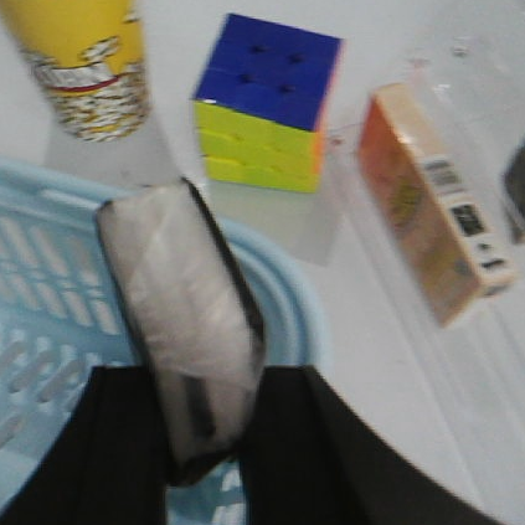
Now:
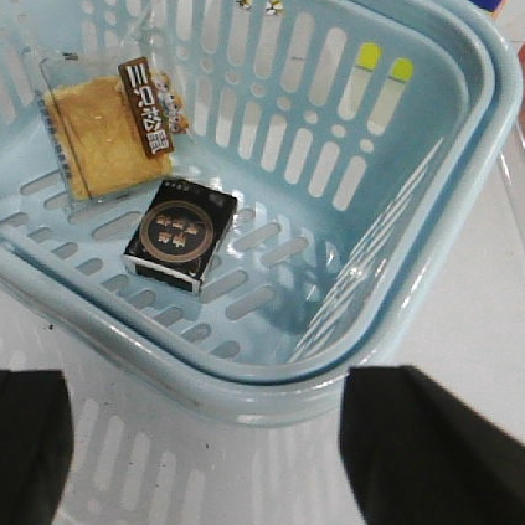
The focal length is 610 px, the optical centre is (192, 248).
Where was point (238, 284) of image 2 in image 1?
hidden
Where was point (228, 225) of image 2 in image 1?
hidden
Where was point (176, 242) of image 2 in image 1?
hidden
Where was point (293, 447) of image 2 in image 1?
out of view
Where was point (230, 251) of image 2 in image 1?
hidden
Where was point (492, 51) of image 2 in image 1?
[288, 292]
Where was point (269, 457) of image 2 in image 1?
out of view
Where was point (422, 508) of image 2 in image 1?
on the gripper
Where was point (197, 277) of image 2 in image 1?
hidden
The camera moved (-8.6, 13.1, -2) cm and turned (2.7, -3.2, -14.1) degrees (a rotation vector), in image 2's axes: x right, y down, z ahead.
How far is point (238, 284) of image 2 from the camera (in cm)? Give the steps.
In image 1: hidden, so can't triangulate
Depth: about 41.4 cm
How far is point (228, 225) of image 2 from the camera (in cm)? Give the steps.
In image 1: hidden, so can't triangulate
Depth: about 41.6 cm
